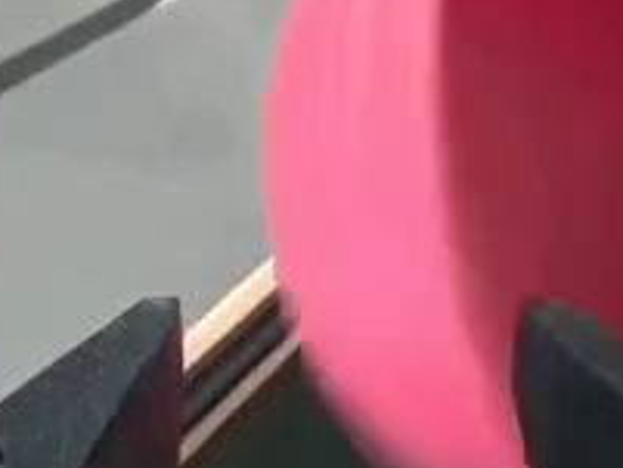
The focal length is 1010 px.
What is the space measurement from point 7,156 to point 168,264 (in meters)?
0.407

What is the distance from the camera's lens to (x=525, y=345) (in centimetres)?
10.4

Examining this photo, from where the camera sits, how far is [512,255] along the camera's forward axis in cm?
20.9

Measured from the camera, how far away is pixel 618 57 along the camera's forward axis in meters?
0.230

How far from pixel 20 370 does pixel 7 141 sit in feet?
1.773

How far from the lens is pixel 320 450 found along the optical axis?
20.43 inches

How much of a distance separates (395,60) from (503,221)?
7.5 centimetres

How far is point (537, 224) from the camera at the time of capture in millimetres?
216

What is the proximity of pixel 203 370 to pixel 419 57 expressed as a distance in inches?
15.94

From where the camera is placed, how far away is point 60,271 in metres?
1.689

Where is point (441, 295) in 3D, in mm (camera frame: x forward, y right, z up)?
(139, 17, -8)

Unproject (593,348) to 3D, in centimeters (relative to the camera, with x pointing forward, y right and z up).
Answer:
(9.3, 2.5, -1.0)

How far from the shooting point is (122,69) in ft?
6.865

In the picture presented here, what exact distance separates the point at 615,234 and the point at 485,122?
0.041m

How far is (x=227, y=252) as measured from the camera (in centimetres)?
176.4

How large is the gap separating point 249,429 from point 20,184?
1.405 metres

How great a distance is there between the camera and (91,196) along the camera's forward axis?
5.984 feet

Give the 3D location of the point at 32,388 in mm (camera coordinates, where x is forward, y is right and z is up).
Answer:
(82, -23, -13)
